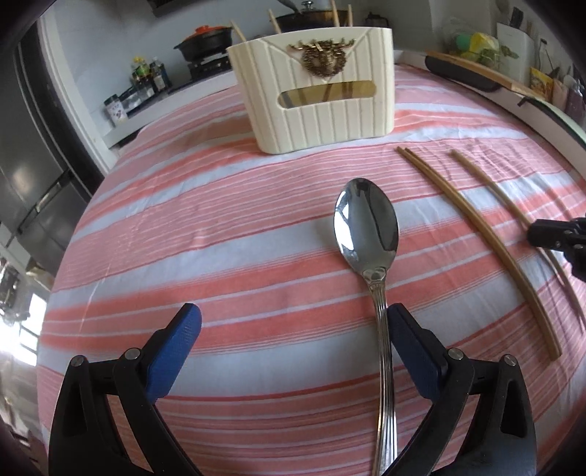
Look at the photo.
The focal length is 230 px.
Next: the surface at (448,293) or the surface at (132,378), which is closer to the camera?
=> surface at (132,378)
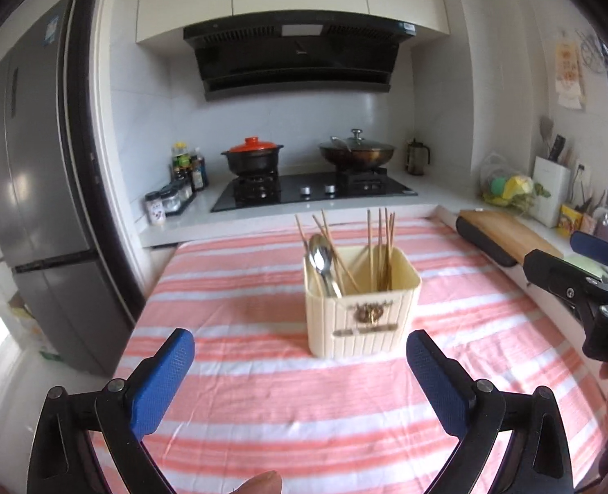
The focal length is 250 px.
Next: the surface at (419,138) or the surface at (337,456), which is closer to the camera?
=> surface at (337,456)
